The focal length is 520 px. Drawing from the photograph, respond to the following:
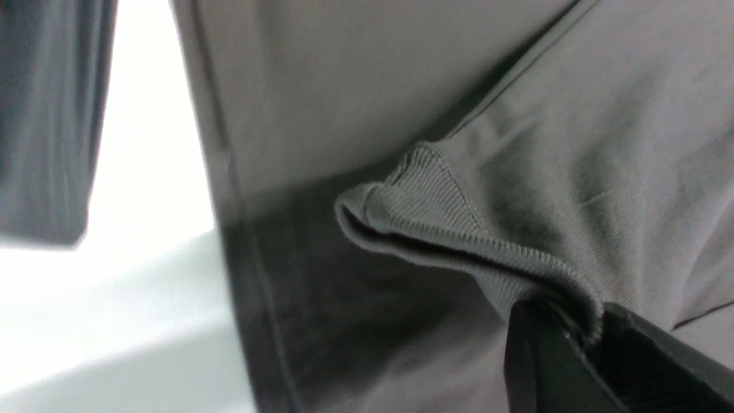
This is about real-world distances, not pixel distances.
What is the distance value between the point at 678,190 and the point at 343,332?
0.228 metres

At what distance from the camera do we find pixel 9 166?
0.174 metres

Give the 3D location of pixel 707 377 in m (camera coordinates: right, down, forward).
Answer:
(0.058, 0.028, 0.089)

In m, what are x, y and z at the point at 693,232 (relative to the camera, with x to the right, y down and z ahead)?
(0.203, 0.012, 0.326)

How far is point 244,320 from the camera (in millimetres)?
230

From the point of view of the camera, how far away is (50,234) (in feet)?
0.639

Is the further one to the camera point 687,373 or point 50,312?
point 50,312

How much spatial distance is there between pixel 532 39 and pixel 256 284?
0.634ft

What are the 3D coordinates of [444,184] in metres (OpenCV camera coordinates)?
(0.027, -0.010, 0.188)

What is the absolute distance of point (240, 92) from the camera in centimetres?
22.3

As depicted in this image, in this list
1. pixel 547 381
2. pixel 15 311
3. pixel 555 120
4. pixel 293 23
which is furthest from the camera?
pixel 555 120

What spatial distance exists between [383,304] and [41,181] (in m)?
0.154

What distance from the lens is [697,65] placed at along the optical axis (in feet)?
1.058

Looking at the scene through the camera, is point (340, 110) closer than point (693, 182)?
Yes

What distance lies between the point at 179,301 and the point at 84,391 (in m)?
0.047

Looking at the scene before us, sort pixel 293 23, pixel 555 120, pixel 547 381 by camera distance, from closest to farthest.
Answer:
pixel 547 381, pixel 293 23, pixel 555 120

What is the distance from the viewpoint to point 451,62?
0.857ft

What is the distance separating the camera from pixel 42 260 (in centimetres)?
19.5

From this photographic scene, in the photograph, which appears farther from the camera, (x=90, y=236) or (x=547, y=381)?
(x=90, y=236)

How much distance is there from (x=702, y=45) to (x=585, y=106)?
0.322ft

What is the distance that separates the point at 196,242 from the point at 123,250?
0.027 metres

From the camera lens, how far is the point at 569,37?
0.291 meters

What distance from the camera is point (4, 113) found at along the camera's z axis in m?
0.174
